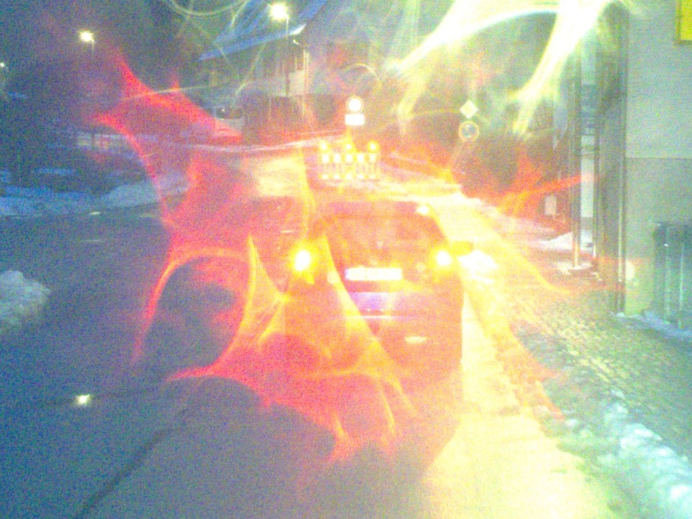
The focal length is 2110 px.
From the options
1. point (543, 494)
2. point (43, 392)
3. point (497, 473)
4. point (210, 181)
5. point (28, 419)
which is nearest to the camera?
point (543, 494)

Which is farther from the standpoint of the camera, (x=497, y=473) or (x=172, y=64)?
(x=172, y=64)

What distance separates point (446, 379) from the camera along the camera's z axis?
18.6m

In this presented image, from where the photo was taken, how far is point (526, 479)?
11.8 meters

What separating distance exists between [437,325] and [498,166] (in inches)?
1689

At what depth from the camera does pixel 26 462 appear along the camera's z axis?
12.4m

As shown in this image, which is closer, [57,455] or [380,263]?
[57,455]

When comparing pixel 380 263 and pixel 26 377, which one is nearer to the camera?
pixel 26 377

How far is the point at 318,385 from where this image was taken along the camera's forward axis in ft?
62.0

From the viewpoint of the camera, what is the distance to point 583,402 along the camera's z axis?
15.6 metres

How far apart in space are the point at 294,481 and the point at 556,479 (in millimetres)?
1458

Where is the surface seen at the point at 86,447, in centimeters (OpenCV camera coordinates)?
(-163, 117, 1329)

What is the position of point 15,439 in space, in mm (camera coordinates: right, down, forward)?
(-2061, 1114, 13216)

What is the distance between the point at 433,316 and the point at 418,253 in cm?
57

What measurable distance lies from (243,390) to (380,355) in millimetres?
1929

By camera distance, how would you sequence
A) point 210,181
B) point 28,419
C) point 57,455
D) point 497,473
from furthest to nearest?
point 210,181 → point 28,419 → point 57,455 → point 497,473

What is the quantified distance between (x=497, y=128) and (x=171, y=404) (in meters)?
46.1

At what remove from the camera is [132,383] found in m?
17.9

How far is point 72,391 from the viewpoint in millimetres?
16862

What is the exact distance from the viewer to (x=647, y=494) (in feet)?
35.8

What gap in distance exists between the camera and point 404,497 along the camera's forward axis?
10969 millimetres

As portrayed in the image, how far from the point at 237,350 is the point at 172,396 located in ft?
8.47

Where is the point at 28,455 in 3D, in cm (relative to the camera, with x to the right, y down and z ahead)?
(-191, 117, 1273)
